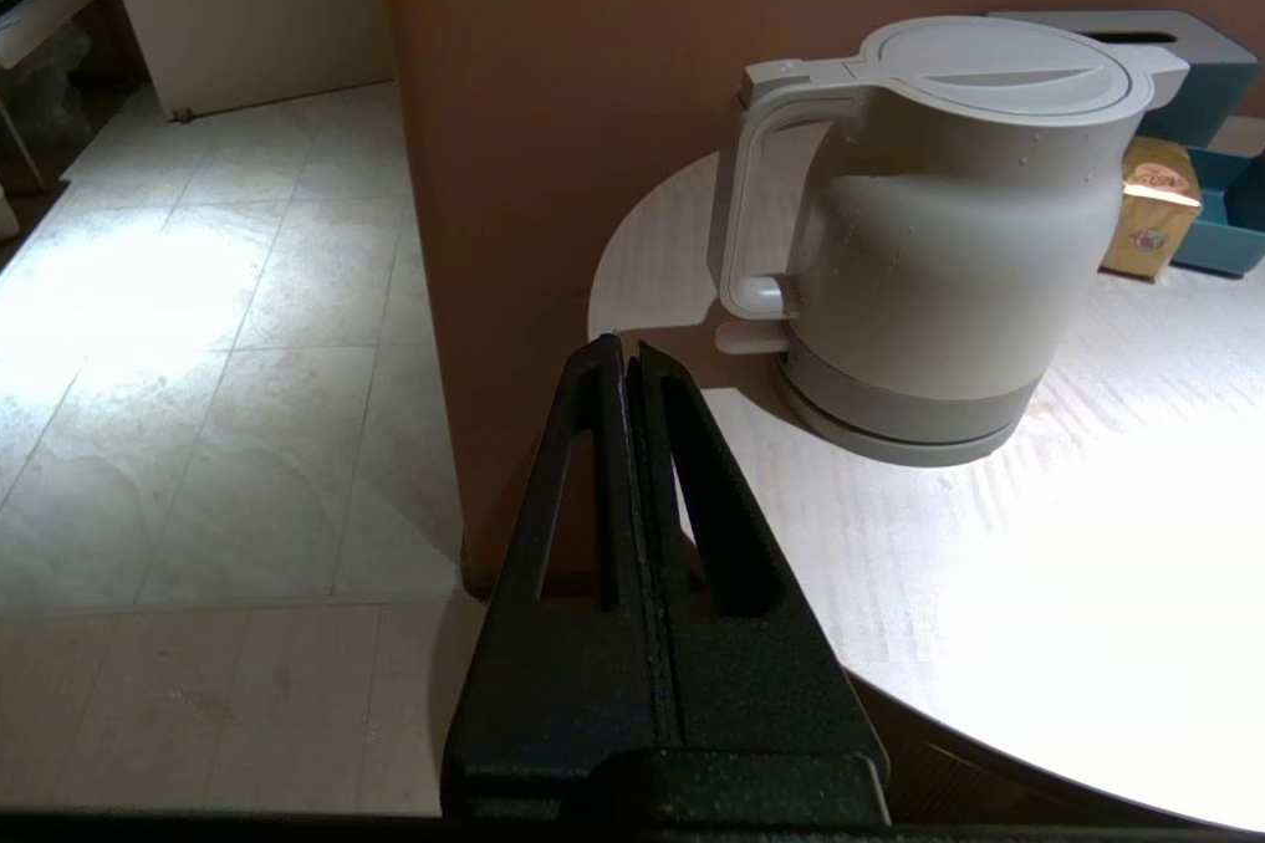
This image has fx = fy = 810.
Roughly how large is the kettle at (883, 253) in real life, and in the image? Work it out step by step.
Physical span ≈ 20.8 cm
Edges: (807, 423), (989, 18)
Span in pixels = sqrt((989 - 807)^2 + (423 - 18)^2) = 444 px
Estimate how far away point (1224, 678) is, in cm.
33.8
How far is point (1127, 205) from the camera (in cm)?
51.2
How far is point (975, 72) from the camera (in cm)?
33.5
